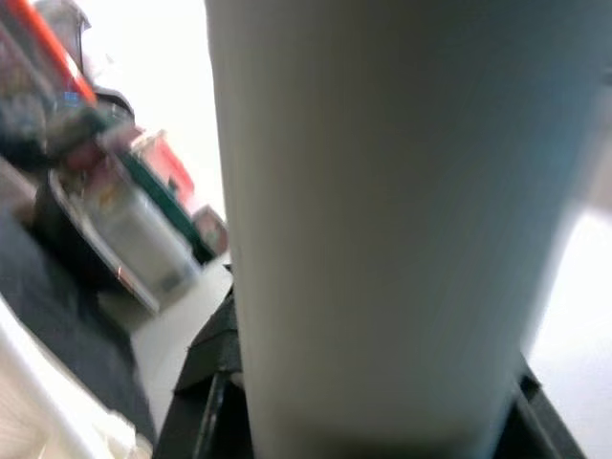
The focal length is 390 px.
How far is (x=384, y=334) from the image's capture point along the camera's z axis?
53mm

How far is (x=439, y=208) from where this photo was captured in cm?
4.5

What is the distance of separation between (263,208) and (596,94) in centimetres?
4.2

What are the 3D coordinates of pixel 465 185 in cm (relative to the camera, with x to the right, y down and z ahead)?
(1.8, -0.5, 4.4)

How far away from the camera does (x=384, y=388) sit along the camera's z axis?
57 mm

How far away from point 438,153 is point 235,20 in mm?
27

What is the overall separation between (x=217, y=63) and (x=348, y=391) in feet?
0.16

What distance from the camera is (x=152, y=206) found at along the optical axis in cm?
89.5

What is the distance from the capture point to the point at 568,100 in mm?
43

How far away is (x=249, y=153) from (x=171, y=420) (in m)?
0.05

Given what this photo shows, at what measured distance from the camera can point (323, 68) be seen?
0.04 meters

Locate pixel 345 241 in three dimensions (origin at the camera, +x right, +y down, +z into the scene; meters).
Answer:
(0.005, 0.001, 0.048)

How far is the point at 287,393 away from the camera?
0.203 feet

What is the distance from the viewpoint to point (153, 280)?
0.94 metres

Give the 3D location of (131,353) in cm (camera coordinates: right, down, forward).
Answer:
(-36.2, 25.3, 81.6)

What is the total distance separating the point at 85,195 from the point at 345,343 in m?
0.90

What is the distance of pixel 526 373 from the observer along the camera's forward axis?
0.219ft
